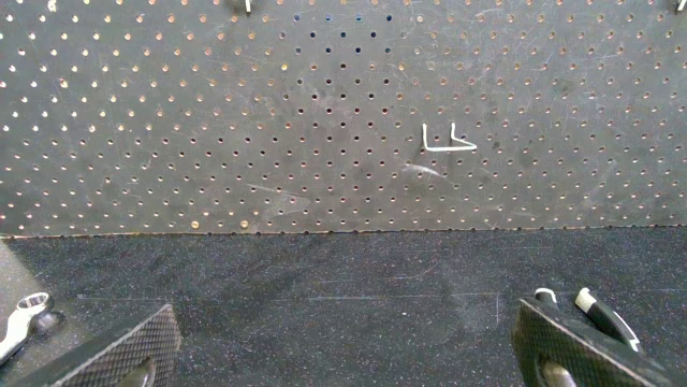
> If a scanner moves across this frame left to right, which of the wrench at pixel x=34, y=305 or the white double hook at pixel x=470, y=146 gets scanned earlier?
The wrench.
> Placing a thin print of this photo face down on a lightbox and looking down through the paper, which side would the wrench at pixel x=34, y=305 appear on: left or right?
Right.
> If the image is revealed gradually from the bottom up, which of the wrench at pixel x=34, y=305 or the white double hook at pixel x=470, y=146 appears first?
The wrench.
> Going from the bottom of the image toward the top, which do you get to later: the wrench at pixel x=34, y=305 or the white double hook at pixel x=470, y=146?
The white double hook.
